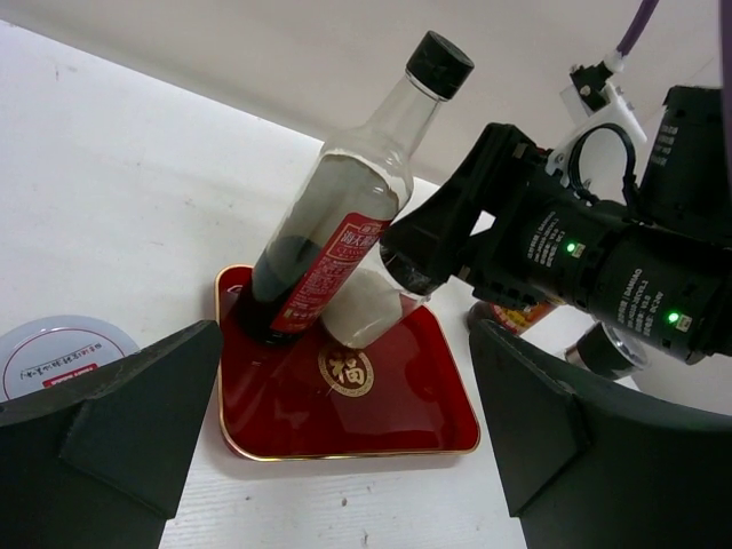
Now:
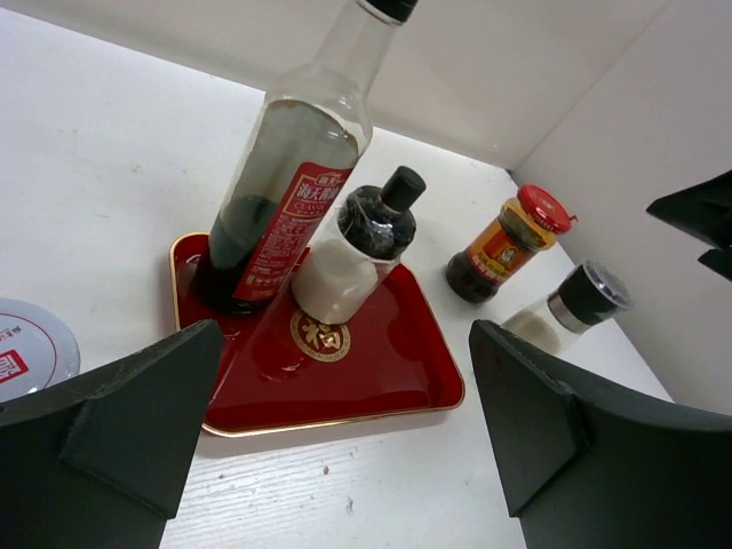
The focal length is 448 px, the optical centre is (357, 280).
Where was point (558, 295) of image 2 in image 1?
[576, 349]
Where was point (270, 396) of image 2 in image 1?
[296, 424]
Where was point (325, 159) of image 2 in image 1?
[369, 210]
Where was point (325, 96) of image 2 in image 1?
[374, 155]
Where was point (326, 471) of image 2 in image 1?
[344, 503]
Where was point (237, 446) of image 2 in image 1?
[264, 470]
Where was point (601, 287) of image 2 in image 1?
[618, 345]
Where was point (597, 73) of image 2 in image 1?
hidden
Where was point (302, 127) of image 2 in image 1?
[352, 182]
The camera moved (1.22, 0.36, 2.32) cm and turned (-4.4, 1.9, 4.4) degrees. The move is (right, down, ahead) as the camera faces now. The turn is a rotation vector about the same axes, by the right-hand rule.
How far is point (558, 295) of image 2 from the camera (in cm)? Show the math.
Match in image 1: (576, 349)
Lens distortion: small
Without the rotation = (576, 349) rotated by (4.4, -1.9, -4.4) degrees = (560, 297)
Parallax in x = 560 - 558 = 2 px, too small to triangulate
Estimated depth ≈ 43.2 cm
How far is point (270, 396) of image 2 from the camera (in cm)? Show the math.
Match in image 1: (296, 424)
Lens distortion: small
Without the rotation = (296, 424) rotated by (4.4, -1.9, -4.4) degrees = (292, 392)
Parallax in x = 292 - 270 = 22 px
Pixels from centre = 292 - 357 = -65 px
Depth = (focal length · move right - pixels from centre · move ahead) / parallax = (448 · 1.22 - (-65) · 2.32) / 22 = (546.56 - (-150.8)) / 22 = 697.36 / 22 = 31.7 cm
